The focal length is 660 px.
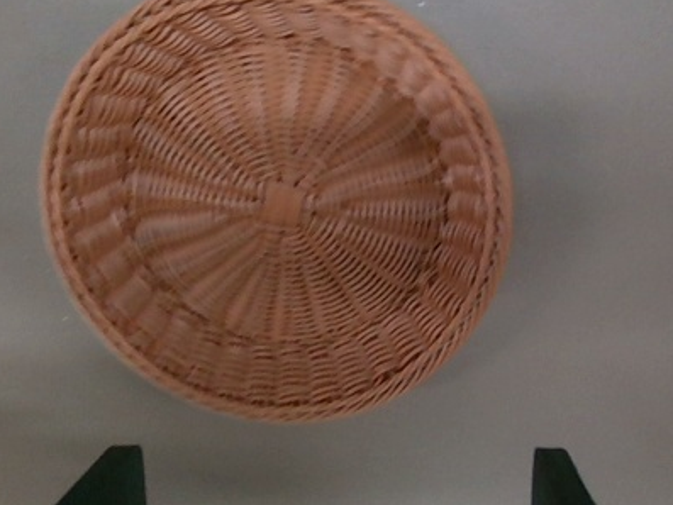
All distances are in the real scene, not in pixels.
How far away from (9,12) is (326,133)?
0.22 m

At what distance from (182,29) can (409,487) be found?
39.1cm

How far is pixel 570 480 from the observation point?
126 millimetres

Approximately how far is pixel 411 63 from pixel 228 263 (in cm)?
19.1

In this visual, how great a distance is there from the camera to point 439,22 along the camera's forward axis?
421 mm

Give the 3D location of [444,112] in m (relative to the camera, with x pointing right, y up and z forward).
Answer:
(0.068, 0.087, 0.402)

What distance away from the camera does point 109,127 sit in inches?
16.83

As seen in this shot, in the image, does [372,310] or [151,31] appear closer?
[151,31]

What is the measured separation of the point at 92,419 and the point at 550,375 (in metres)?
0.36

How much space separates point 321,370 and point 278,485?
0.14 m

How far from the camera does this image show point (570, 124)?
438 millimetres

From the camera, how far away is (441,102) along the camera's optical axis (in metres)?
0.40

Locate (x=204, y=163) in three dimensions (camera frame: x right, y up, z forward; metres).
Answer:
(-0.088, 0.060, 0.452)

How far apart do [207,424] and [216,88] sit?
0.870 feet

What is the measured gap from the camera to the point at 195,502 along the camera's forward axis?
562 mm

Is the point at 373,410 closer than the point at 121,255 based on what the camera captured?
No

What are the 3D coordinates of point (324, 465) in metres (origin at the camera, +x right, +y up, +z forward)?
(-0.009, -0.174, 0.543)

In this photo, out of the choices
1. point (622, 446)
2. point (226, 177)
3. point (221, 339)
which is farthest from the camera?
point (622, 446)

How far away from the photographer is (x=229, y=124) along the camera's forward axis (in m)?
0.44

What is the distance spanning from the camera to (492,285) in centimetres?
41.8

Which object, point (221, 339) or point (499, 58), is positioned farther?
point (221, 339)

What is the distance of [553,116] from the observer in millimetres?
436

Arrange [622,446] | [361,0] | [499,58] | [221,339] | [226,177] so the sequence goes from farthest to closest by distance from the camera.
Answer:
[622,446], [221,339], [226,177], [499,58], [361,0]
